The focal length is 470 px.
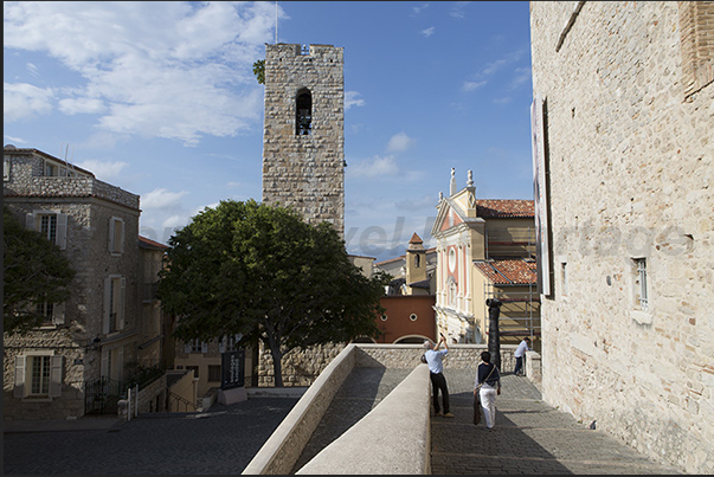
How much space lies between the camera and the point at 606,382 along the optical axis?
27.9ft

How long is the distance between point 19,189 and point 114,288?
196 inches

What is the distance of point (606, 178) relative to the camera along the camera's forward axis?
833cm

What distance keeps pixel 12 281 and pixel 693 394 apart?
59.4 feet

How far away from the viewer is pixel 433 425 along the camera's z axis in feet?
26.5

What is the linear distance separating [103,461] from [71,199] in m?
10.2

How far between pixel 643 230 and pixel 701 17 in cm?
288

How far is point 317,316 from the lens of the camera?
743 inches

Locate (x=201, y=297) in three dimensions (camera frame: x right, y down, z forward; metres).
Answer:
(-5.87, 2.24, 17.89)

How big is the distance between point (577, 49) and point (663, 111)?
13.0 ft

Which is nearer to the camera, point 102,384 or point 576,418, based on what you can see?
point 576,418

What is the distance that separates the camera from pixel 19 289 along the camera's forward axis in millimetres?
15305

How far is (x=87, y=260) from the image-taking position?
17.5 m

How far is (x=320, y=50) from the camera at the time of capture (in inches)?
922

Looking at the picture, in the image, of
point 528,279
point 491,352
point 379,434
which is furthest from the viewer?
point 528,279

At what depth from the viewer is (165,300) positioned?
18078 mm

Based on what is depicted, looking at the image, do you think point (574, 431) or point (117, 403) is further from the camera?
point (117, 403)

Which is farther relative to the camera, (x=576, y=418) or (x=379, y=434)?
(x=576, y=418)

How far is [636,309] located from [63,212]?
1842cm

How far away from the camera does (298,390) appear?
677 inches

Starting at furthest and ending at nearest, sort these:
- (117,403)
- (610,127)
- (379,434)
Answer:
(117,403)
(610,127)
(379,434)

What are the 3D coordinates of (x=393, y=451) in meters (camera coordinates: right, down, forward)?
(0.30, 1.71, 3.80)

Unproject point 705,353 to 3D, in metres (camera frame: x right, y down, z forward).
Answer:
(4.08, 1.35, 5.54)
